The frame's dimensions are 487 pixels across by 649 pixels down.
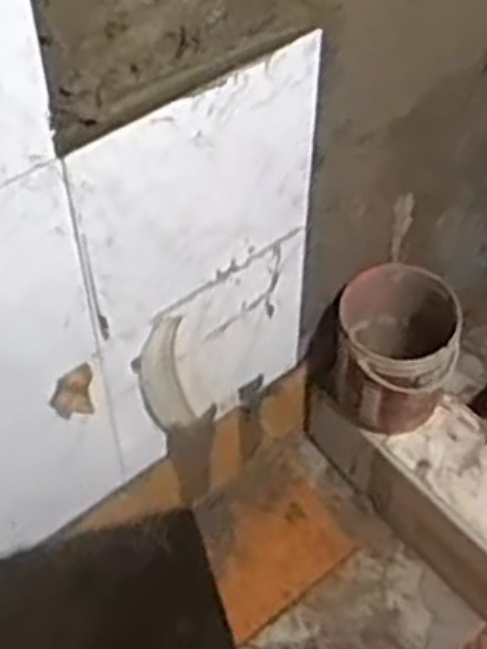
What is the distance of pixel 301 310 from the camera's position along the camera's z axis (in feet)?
4.438

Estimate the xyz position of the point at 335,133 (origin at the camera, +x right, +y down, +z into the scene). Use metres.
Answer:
(0.107, -0.222, 1.133)

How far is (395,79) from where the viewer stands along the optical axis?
3.851 feet

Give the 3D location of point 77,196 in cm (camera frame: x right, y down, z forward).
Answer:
(-15.0, -11.7, 90.3)

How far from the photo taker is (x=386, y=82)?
1.163 metres

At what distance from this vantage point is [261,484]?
1.586 metres

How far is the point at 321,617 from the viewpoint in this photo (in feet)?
4.955

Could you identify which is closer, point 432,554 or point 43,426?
point 43,426

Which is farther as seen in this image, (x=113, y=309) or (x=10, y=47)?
(x=113, y=309)

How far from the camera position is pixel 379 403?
148.7cm

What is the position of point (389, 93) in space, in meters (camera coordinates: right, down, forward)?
(0.177, -0.281, 1.178)

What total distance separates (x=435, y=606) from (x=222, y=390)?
500 millimetres

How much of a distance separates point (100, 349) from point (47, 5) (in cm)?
41.5

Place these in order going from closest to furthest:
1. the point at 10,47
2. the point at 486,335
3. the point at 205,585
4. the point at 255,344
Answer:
the point at 205,585, the point at 10,47, the point at 255,344, the point at 486,335

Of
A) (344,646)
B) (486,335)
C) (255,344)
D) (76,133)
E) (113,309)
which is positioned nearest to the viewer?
(76,133)

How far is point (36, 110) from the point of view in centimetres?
80.6

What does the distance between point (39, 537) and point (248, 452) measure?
0.459 metres

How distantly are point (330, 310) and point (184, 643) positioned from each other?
983 mm

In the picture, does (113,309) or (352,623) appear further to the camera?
(352,623)

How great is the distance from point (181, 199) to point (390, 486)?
681 millimetres

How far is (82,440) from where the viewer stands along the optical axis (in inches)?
46.46

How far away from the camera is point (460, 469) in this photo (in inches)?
56.85

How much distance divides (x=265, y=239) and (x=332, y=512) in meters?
0.599
